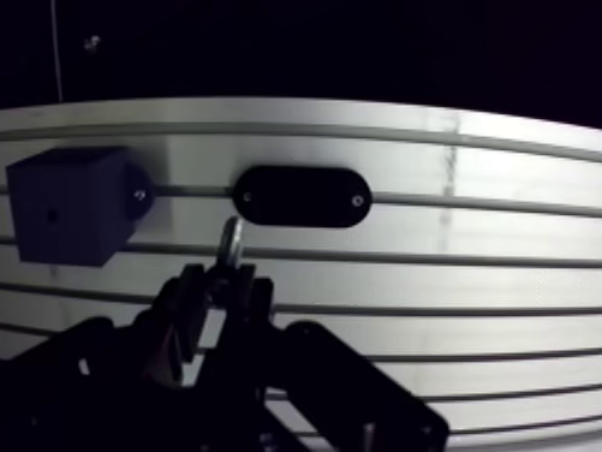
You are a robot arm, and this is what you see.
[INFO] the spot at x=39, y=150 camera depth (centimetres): 35
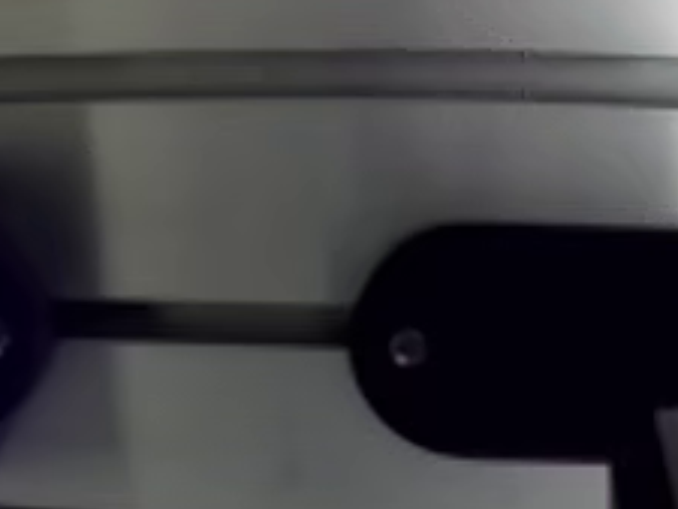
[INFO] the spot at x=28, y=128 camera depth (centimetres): 23
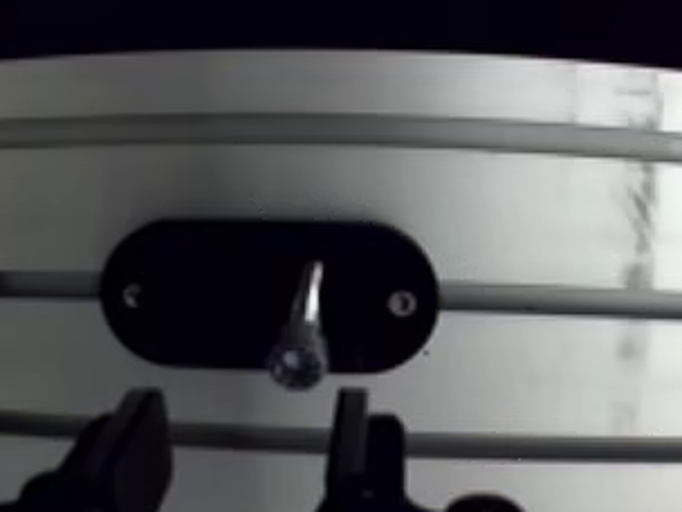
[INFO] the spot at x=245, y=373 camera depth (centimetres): 28
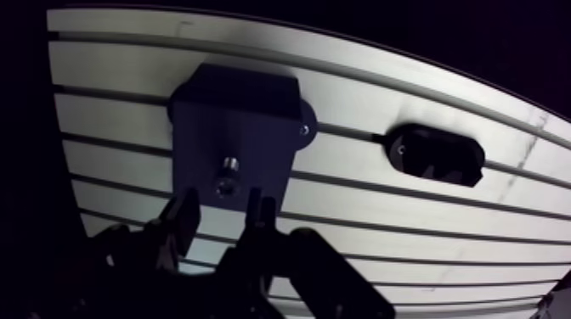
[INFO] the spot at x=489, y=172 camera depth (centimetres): 29
